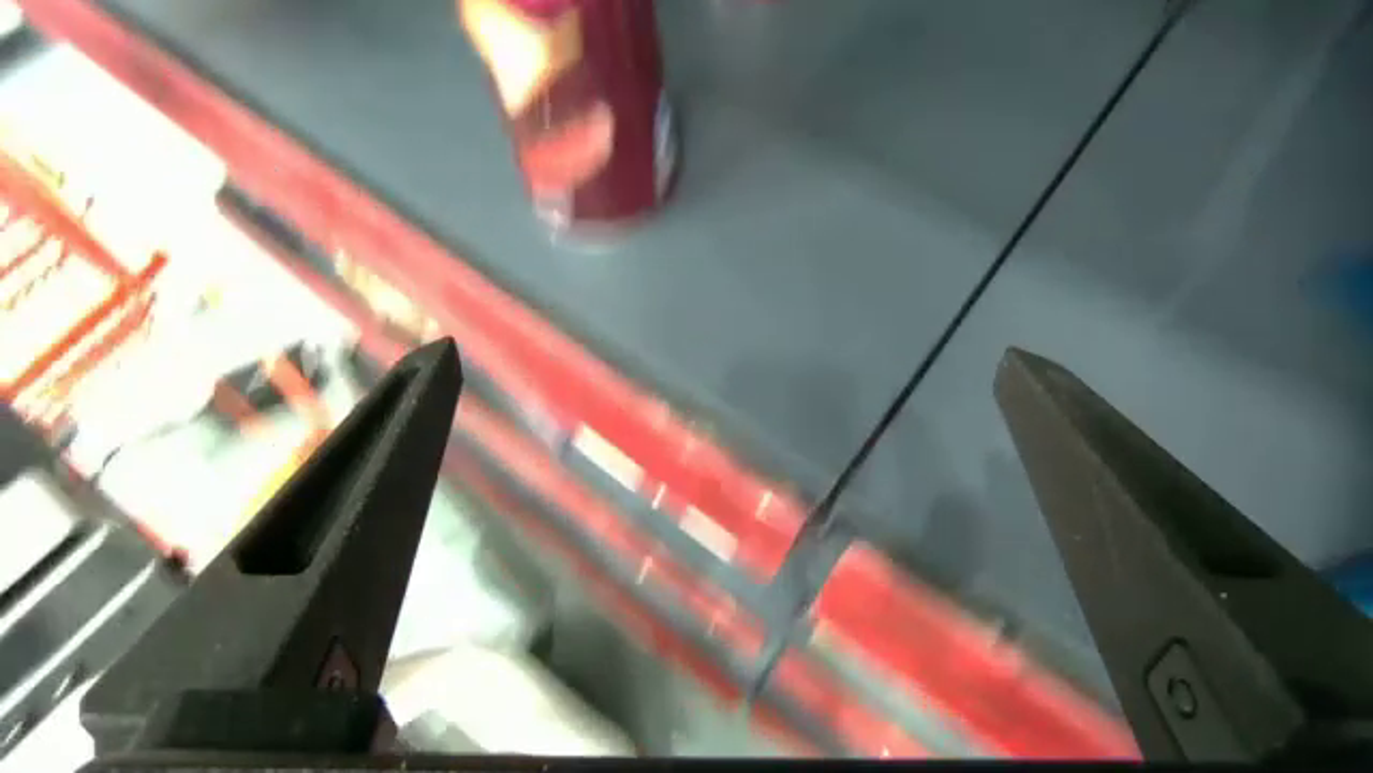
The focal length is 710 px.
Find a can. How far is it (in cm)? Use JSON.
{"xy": [569, 52], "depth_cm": 21.9}
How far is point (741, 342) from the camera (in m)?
0.272
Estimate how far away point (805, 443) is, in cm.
25.1
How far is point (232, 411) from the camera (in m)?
1.230
